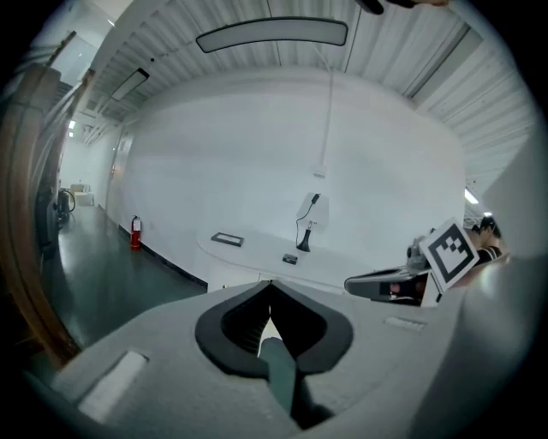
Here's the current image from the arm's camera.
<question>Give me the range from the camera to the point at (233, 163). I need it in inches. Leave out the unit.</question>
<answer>41.6</answer>
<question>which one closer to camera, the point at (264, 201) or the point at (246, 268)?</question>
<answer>point at (246, 268)</answer>
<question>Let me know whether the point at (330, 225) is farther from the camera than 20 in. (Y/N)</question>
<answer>Y</answer>
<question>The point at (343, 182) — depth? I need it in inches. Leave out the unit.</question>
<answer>35.1</answer>
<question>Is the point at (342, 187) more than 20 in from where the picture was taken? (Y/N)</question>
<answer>Y</answer>
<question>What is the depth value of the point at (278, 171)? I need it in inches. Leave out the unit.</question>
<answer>38.8</answer>
